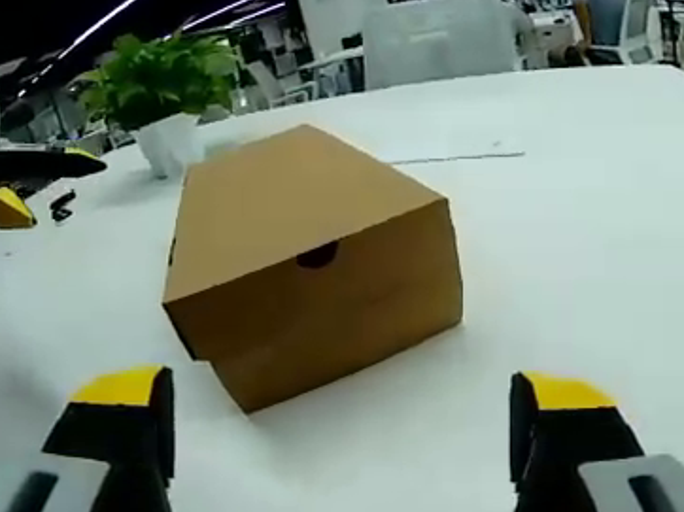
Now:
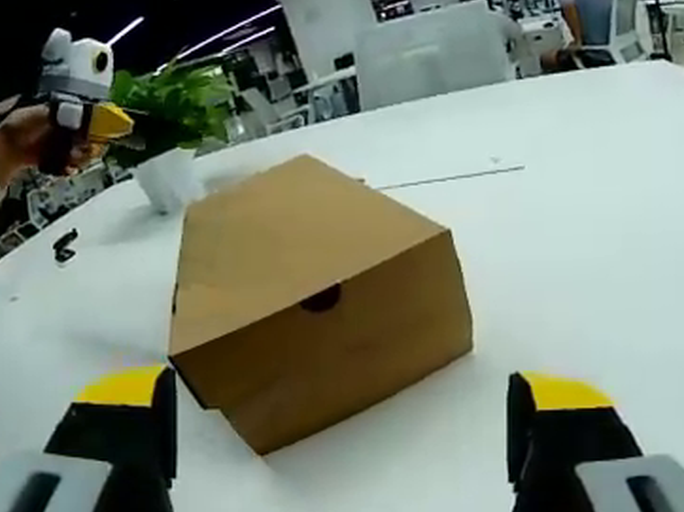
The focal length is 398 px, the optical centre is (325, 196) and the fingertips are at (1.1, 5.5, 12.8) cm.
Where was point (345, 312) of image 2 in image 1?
[339, 272]
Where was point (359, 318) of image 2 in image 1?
[353, 279]
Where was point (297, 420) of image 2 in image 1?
[286, 378]
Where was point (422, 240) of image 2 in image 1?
[419, 206]
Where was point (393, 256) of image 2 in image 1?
[390, 218]
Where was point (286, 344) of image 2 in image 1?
[279, 300]
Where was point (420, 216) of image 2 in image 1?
[418, 184]
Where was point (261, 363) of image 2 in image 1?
[253, 317]
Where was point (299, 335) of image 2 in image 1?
[292, 291]
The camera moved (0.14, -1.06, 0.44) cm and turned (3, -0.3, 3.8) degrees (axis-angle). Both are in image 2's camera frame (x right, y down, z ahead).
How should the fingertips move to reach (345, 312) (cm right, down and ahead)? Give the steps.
In image 1: (339, 272)
Lens distortion: too large to triangulate
Depth by eye ≈ 19.8 cm
Right of the camera ≈ 1.0 cm
Down from the camera ≈ 6.0 cm
From the fingertips = (right, down, depth) - fingertips = (1.0, 6.0, 19.8) - (1.1, 5.5, 12.8) = (-0.1, 0.5, 7.0) cm
Between the fingers? no
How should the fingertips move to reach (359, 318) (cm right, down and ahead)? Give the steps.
In image 1: (353, 279)
Lens distortion: too large to triangulate
Depth by eye ≈ 20.1 cm
Right of the camera ≈ 1.8 cm
Down from the camera ≈ 6.4 cm
From the fingertips = (right, down, depth) - fingertips = (1.8, 6.4, 20.1) - (1.1, 5.5, 12.8) = (0.7, 0.9, 7.3) cm
Between the fingers? no
